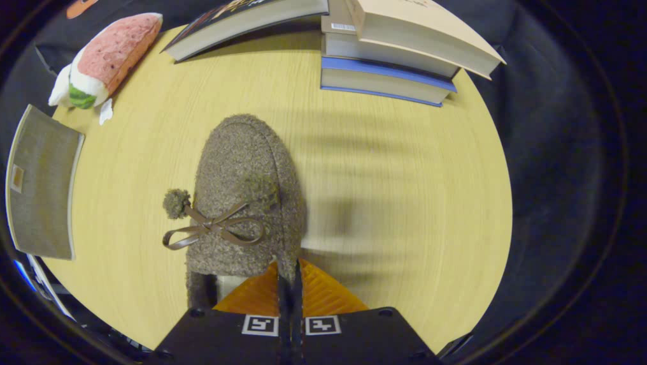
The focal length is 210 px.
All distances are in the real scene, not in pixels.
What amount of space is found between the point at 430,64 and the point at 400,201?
177 millimetres

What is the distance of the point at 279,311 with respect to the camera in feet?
0.250

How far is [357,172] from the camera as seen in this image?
20.0 centimetres

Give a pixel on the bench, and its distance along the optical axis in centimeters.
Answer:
(405, 194), 19.8 centimeters

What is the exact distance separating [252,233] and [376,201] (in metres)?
0.119

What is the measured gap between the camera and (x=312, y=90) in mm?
222

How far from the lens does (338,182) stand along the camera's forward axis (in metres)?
0.195

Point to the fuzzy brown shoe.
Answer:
(246, 194)

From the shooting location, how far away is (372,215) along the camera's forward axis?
189 millimetres

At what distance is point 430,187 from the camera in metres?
0.204

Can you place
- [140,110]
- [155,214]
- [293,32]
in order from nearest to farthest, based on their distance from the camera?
1. [155,214]
2. [140,110]
3. [293,32]

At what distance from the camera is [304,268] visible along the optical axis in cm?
13.2

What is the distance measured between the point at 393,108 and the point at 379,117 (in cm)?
2.7

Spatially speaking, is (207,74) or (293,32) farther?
(293,32)

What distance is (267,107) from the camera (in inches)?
8.32

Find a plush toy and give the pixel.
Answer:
[106,60]

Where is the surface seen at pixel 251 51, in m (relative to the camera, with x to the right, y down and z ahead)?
(-0.103, -0.228, 0.236)

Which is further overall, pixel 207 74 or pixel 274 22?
pixel 207 74

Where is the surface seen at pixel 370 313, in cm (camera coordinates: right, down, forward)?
(2.3, 6.4, 6.8)

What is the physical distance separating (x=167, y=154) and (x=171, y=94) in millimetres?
119
